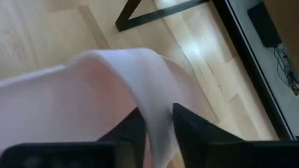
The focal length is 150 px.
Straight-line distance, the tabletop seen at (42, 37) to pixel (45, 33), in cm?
0.6
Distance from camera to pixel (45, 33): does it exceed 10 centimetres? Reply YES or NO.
YES
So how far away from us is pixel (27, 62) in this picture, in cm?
13.5
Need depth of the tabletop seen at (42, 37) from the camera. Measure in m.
0.144
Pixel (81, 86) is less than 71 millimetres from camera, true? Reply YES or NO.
NO
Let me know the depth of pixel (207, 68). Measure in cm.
24.2
